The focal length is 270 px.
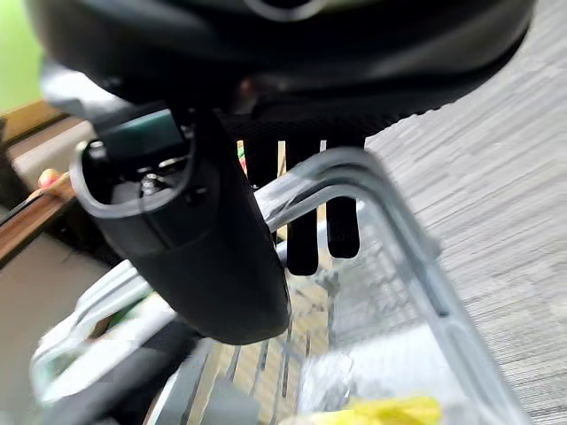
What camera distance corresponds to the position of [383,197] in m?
0.095

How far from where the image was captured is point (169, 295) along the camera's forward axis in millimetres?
70

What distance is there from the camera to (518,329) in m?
0.672

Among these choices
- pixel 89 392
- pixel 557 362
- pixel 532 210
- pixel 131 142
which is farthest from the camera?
pixel 532 210

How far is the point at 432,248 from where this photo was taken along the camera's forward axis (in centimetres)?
10.1

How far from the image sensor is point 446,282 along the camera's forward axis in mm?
101

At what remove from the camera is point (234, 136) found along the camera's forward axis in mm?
72

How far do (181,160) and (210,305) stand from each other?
0.127 feet

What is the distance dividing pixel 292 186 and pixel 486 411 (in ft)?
0.416

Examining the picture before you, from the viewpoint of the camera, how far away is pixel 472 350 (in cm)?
11.0

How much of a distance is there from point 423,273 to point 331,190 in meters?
0.046

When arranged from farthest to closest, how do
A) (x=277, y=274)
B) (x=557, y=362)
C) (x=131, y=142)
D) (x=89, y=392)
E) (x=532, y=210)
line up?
1. (x=532, y=210)
2. (x=557, y=362)
3. (x=89, y=392)
4. (x=277, y=274)
5. (x=131, y=142)

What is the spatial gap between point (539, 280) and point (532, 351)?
190 millimetres

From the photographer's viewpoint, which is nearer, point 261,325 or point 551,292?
point 261,325

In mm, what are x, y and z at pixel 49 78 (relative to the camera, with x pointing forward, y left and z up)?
(54, 47, 29)

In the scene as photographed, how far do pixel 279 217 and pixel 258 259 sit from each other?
0.094 feet

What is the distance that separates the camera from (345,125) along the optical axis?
0.070 meters

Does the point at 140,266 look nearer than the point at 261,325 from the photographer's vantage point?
Yes

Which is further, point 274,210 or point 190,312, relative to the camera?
point 274,210

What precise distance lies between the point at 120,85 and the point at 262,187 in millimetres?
56

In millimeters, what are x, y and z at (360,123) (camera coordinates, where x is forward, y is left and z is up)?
(69, -20, 25)

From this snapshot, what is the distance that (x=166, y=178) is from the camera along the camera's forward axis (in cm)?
5.5

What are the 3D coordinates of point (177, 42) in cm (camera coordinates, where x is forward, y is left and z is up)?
(4.4, 1.7, 3.0)
